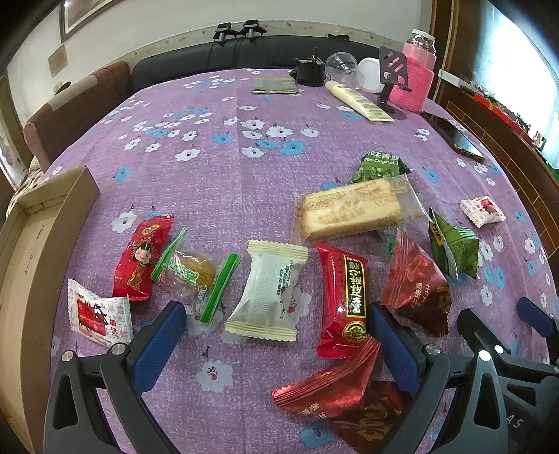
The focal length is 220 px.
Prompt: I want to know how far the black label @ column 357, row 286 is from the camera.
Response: 4.0 inches or so.

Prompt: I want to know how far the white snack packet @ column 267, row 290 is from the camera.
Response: 3.9 inches or so.

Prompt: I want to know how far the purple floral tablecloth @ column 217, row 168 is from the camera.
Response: 7.1 inches or so.

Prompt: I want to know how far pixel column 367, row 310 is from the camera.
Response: 3.9 inches or so.

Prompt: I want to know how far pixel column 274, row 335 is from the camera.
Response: 3.8 inches or so.

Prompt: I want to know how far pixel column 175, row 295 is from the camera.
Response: 4.5 inches or so.

